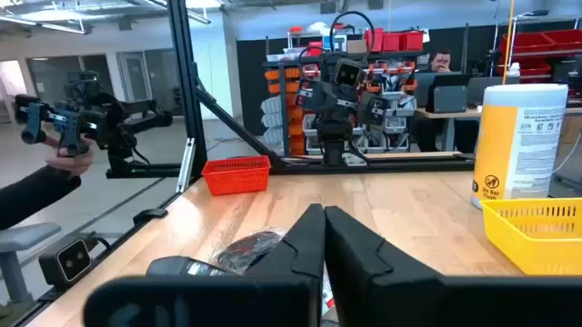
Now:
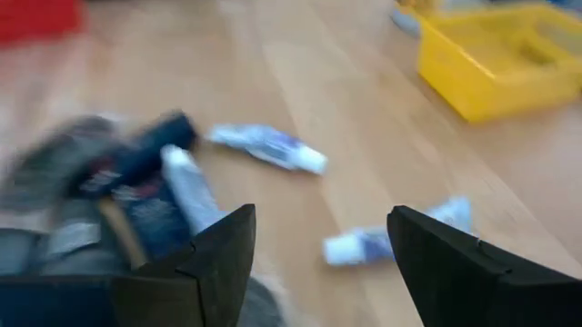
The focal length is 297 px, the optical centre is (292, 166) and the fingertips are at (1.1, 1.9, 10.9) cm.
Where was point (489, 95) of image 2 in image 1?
[527, 251]
